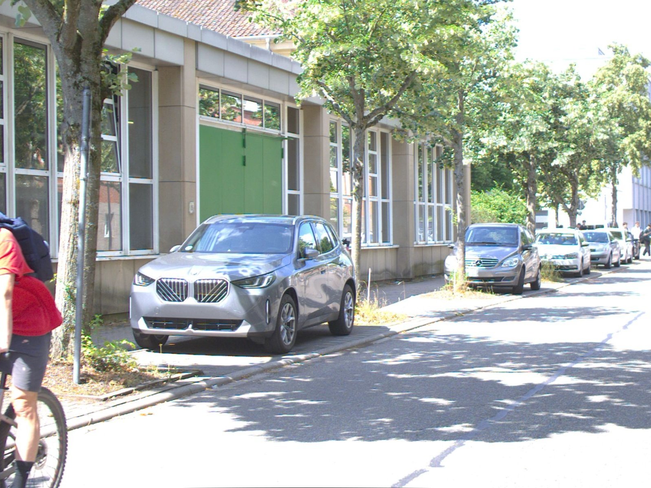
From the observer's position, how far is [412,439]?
10.0 m

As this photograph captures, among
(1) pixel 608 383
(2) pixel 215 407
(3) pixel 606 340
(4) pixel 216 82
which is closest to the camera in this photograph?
(2) pixel 215 407

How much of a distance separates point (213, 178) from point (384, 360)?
9.47 metres

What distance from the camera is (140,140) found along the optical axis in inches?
865

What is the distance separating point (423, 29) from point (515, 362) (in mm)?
9830

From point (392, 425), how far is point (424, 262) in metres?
27.3

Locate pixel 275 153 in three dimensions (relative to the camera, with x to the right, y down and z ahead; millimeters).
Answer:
(-1005, -1824, 28162)

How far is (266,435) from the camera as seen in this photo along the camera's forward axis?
10379 millimetres

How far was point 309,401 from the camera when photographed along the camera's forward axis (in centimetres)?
1232

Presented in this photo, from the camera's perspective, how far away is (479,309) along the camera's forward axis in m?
25.5

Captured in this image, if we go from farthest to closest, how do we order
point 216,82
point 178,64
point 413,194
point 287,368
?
point 413,194, point 216,82, point 178,64, point 287,368

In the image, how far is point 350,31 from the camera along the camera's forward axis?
21366mm

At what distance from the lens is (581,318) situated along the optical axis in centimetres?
2305

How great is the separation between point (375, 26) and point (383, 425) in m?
11.9

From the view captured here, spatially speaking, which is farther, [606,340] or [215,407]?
[606,340]

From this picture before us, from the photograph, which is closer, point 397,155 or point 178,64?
point 178,64

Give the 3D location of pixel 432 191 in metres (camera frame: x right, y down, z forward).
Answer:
(3.18, -1.54, 41.42)

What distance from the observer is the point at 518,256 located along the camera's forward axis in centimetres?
3116

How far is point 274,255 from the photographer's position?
56.0 ft

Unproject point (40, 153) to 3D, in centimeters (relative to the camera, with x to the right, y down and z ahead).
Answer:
(-395, -125, 1919)

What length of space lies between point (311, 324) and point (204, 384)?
3.89 meters

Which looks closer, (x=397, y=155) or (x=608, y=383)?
(x=608, y=383)

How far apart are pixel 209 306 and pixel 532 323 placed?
307 inches
